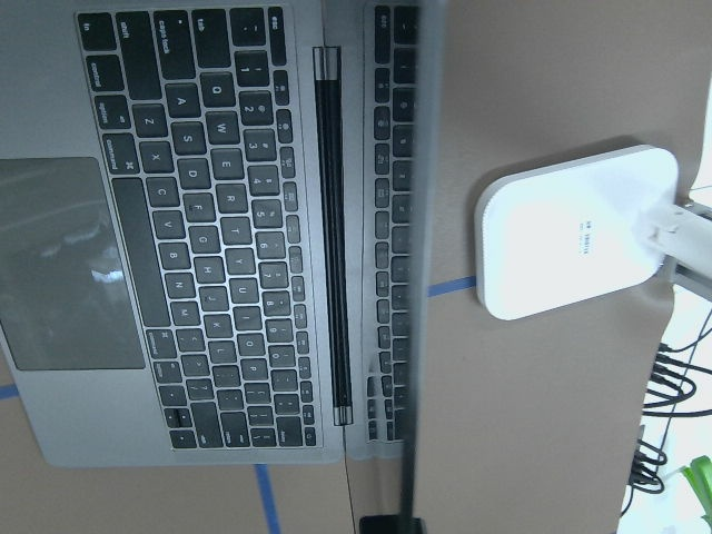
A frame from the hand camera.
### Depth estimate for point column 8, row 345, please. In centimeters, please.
33.1 cm

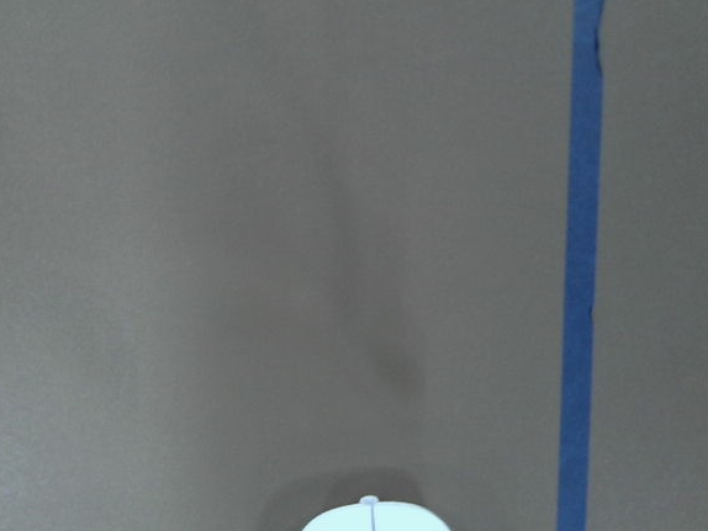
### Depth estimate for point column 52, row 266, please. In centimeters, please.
18.7 cm

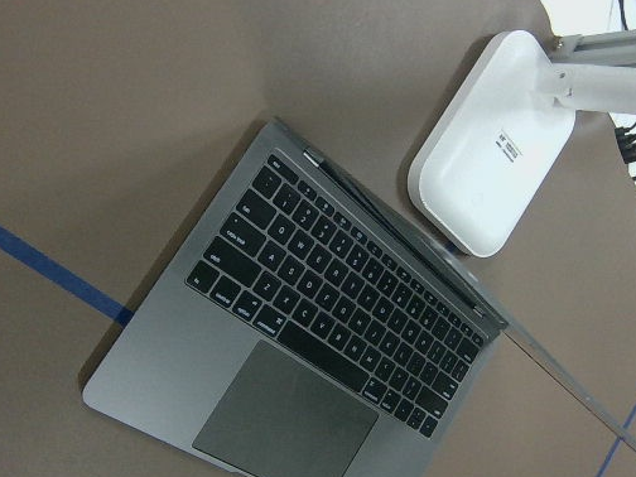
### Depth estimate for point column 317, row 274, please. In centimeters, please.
42.6 cm

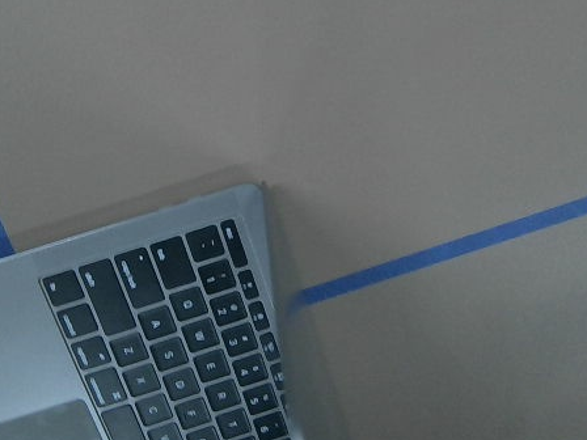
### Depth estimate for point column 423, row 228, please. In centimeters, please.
32.6 cm

